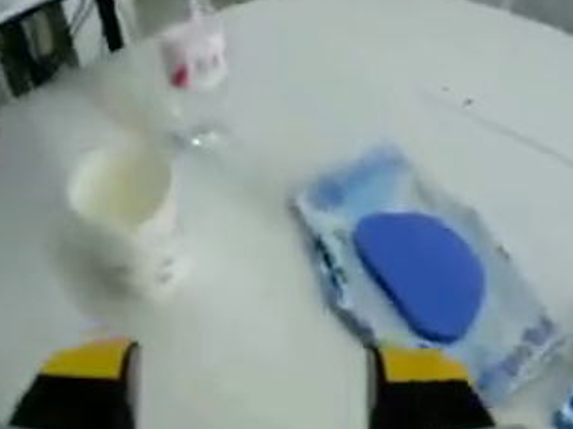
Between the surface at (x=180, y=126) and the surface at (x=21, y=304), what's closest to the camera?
surface at (x=21, y=304)
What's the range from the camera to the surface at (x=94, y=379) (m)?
0.079
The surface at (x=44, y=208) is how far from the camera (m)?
0.310
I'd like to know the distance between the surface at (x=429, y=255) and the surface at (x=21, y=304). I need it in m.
0.298
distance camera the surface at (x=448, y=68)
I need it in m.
0.500
